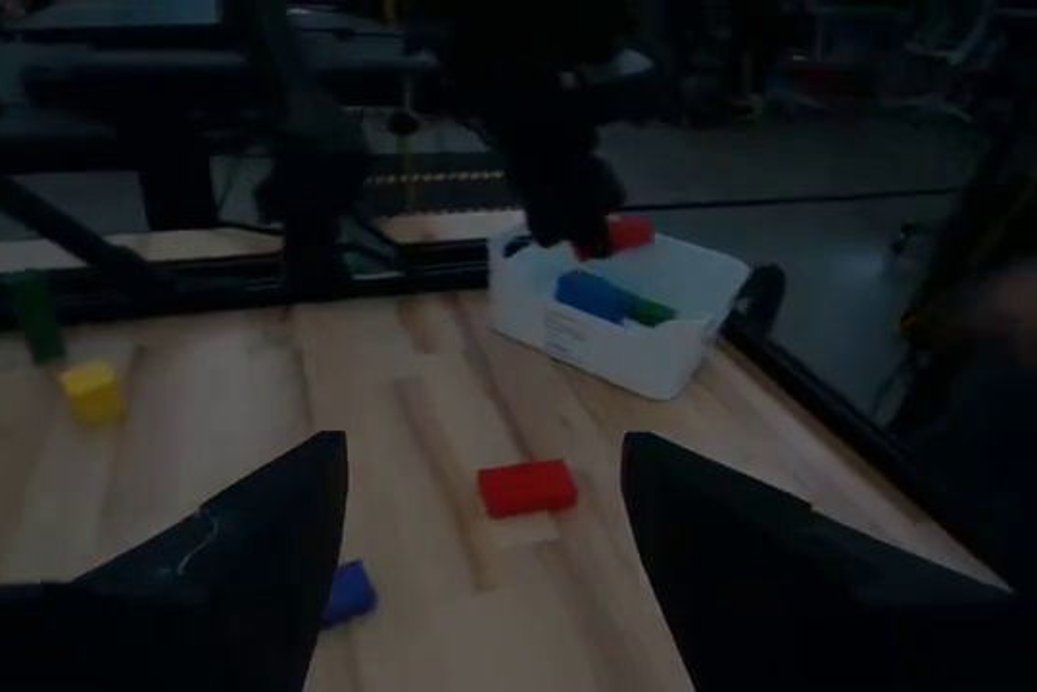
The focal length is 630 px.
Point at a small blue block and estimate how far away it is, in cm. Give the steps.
Position in the image: (584, 291)
Endpoints: (557, 281), (625, 308)
Span in pixels = √((625 - 557)² + (308 - 281)²) = 73 px
True span ≈ 6.7 cm
Depth = focal length × true span / span in pixels = 630 × 6.7 / 73 = 57.8 cm
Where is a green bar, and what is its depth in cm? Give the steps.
Position in the image: (33, 304)
Endpoints: (22, 271), (52, 360)
Span in pixels = √((52 - 22)² + (360 - 271)²) = 94 px
True span ≈ 7.5 cm
Depth = focal length × true span / span in pixels = 630 × 7.5 / 94 = 50.3 cm
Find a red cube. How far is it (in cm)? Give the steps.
Position in the image: (525, 489)
Endpoints: (481, 494), (572, 482)
Span in pixels = √((572 - 481)² + (494 - 482)²) = 92 px
True span ≈ 6.1 cm
Depth = focal length × true span / span in pixels = 630 × 6.1 / 92 = 41.8 cm
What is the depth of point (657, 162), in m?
3.647
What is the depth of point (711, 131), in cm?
427.8
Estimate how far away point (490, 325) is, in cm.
57.6
